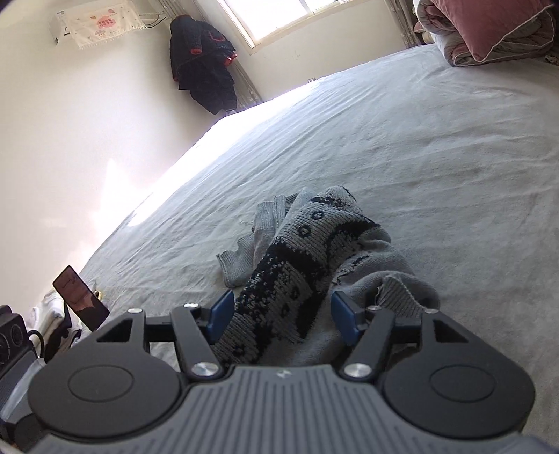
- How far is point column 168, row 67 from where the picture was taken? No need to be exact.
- 2.0 m
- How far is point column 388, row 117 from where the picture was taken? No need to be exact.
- 0.5 m
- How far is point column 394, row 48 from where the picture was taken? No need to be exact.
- 1.6 m
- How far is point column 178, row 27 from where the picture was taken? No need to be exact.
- 1.8 m
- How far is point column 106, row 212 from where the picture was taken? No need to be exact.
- 1.5 m
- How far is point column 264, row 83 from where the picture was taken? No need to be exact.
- 2.4 m
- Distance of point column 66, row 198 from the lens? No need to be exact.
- 1.3 m
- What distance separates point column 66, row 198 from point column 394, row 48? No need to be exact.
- 2.8 m
